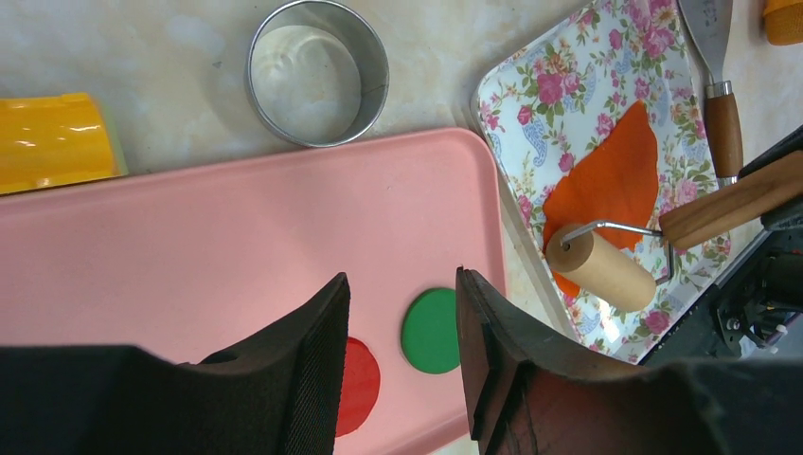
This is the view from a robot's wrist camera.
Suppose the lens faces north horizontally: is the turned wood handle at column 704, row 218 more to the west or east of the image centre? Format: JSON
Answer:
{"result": "east"}
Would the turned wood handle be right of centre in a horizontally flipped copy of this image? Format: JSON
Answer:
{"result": "no"}
